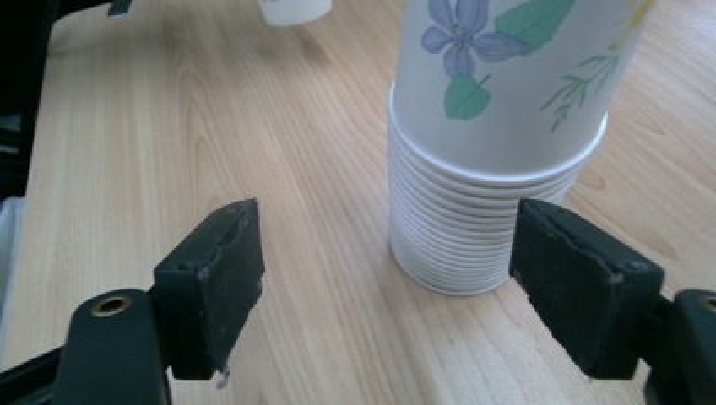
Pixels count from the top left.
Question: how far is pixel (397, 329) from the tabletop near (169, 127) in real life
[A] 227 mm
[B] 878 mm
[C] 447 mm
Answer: [A]

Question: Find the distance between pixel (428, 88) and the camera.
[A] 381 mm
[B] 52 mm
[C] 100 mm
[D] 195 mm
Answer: [C]

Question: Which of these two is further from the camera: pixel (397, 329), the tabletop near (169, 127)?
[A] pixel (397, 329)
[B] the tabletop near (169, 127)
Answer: [B]

